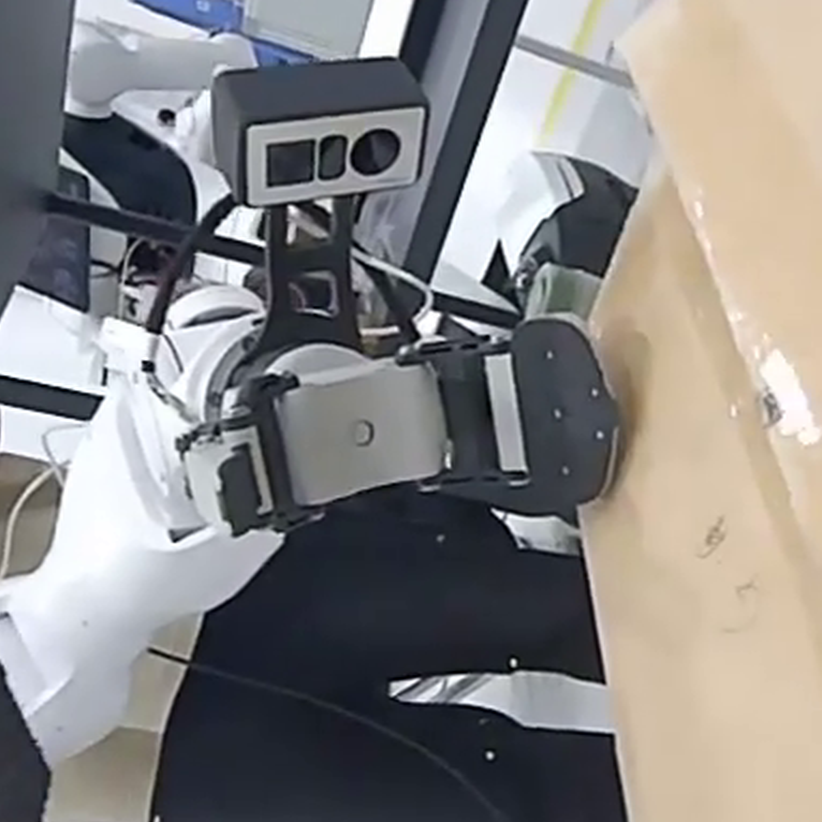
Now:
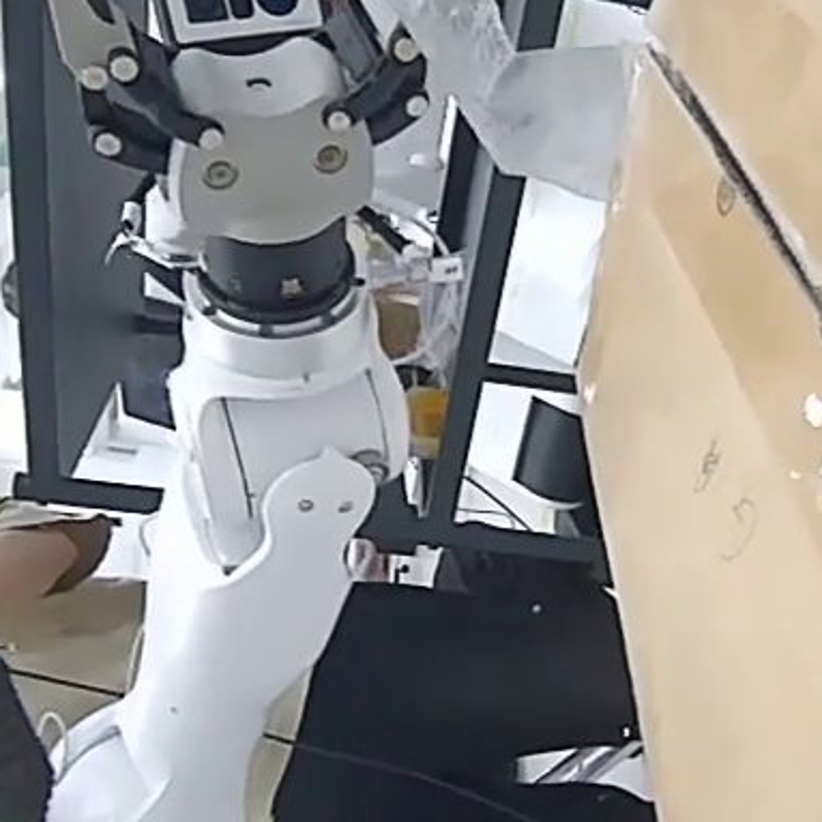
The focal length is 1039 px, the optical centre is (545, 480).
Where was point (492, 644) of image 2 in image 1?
[388, 570]
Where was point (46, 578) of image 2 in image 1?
out of view
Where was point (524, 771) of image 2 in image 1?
[406, 691]
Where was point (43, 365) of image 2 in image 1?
out of view
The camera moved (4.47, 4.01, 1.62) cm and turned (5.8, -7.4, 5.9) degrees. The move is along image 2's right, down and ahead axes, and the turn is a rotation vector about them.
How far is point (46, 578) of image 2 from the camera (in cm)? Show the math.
In image 1: out of view, so can't triangulate
Estimated depth ≈ 95.4 cm
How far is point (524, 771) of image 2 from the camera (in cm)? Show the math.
In image 1: (406, 691)
Lens distortion: small
With the camera's turn undone = (406, 691) rotated by (-5.8, 7.4, -5.9) degrees = (567, 808)
Disparity in x = 567 − 524 = 43 px
Pixels from centre = 567 − 545 = 22 px
Depth = (focal length × move right − pixels from centre × move ahead) ÷ disparity = (1039 × 4.47 − 22 × 1.62) ÷ 43 = (4644.33 − 35.64) ÷ 43 = 4608.69 ÷ 43 = 107.2 cm
